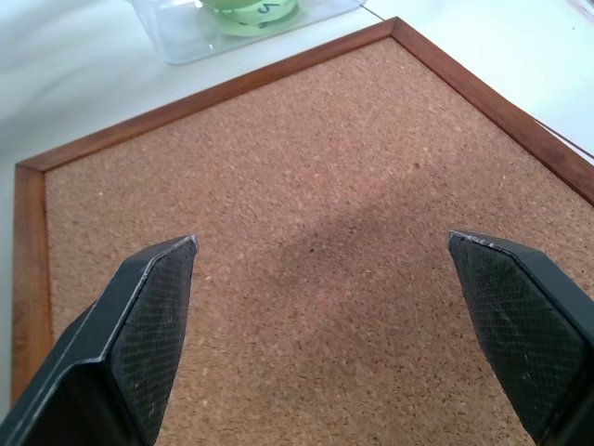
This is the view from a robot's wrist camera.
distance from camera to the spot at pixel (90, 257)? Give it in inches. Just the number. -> 7.8
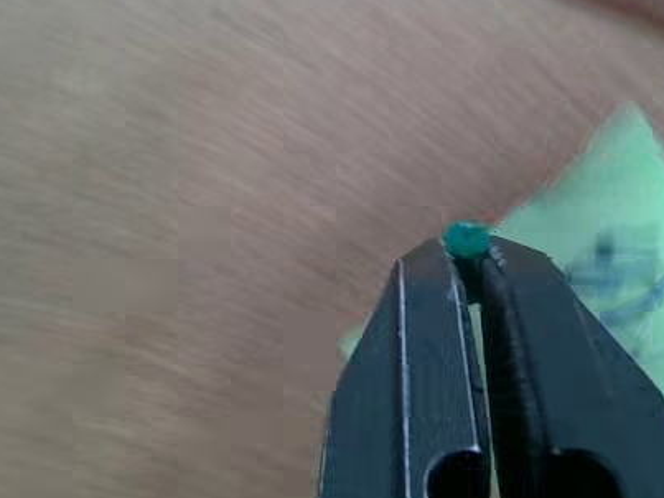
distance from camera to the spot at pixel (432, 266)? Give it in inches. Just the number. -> 3.4
